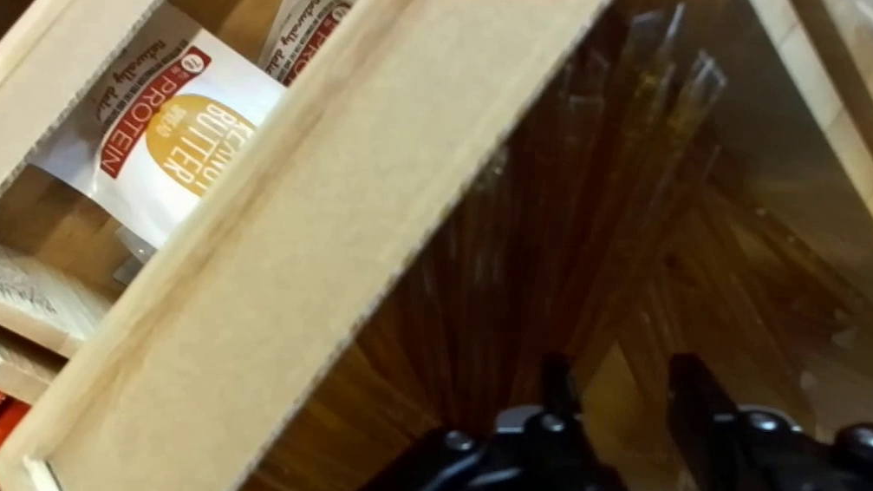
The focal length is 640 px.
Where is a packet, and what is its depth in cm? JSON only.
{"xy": [143, 147], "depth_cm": 20.4}
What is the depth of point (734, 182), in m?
0.17
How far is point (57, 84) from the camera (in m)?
0.17
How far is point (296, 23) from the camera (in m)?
0.23
